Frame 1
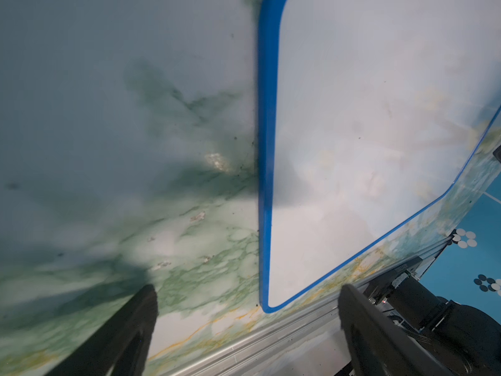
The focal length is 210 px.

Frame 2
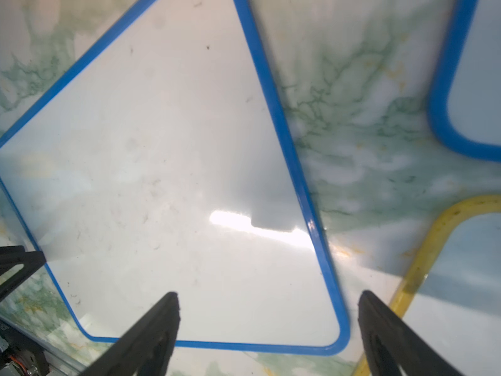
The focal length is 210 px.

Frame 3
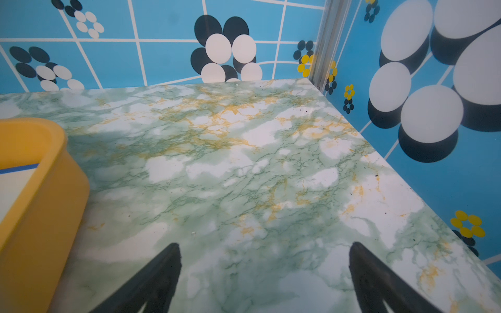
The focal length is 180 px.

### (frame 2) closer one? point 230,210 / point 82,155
Point 230,210.

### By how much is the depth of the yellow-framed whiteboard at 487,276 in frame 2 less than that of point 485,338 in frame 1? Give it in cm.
22.9 centimeters.

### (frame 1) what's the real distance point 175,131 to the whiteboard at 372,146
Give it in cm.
12.5 centimeters.

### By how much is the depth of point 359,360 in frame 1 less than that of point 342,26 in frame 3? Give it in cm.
32.3 centimeters.

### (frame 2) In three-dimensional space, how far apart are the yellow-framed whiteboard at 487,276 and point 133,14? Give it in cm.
21.2 centimeters.

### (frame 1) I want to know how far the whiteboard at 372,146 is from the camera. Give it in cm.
13.9 centimeters.

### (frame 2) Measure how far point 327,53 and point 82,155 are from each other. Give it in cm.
17.9 centimeters.

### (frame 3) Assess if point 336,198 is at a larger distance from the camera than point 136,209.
Yep.

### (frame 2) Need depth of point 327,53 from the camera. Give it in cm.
8.8 centimeters.

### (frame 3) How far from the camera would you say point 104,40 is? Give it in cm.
31.9 centimeters.

